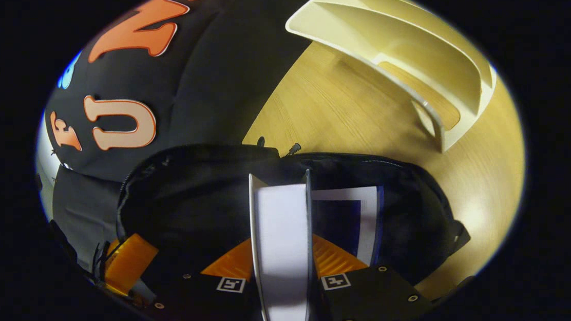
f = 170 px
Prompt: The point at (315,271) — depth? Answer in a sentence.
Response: The point at (315,271) lies at roughly 8 centimetres from the camera.

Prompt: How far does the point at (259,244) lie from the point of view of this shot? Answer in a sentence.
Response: The point at (259,244) appears at a camera distance of 9 centimetres.

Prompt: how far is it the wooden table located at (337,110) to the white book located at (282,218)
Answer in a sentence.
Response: The wooden table located at (337,110) and the white book located at (282,218) sit about 29 centimetres from each other.

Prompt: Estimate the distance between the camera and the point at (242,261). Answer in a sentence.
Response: The range from the camera to the point at (242,261) is 9 centimetres.

